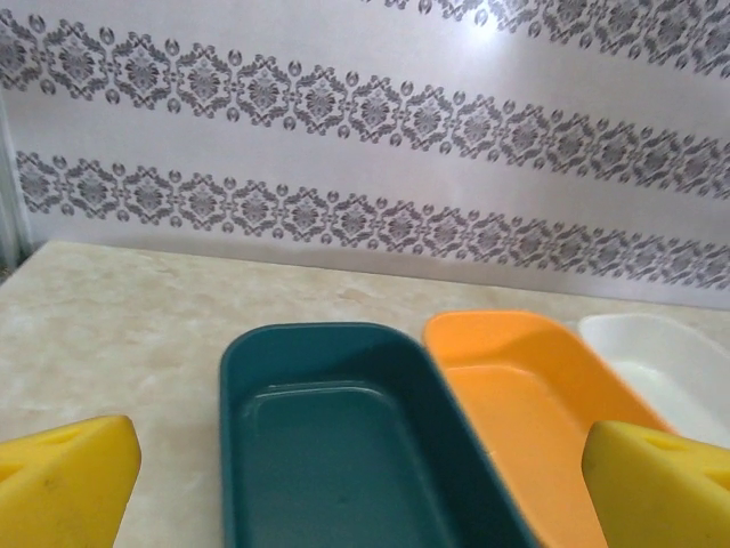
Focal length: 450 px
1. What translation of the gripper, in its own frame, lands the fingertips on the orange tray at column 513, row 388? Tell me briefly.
Go 15.1 centimeters right, 22.0 centimeters down and 28.0 centimeters forward.
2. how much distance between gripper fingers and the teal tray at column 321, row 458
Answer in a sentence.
The distance separating the teal tray at column 321, row 458 from the fingertips is 26.5 centimeters.
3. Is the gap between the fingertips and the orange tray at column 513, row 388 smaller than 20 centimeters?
No
